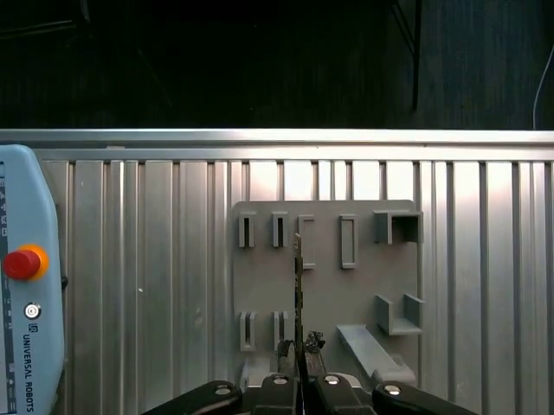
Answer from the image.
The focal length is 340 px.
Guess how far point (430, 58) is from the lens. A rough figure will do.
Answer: 1.23 m
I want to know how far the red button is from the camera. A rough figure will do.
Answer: 0.33 m
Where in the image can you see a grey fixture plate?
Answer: (325, 286)
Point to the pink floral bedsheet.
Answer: Not in this picture
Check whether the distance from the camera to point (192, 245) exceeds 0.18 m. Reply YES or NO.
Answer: YES
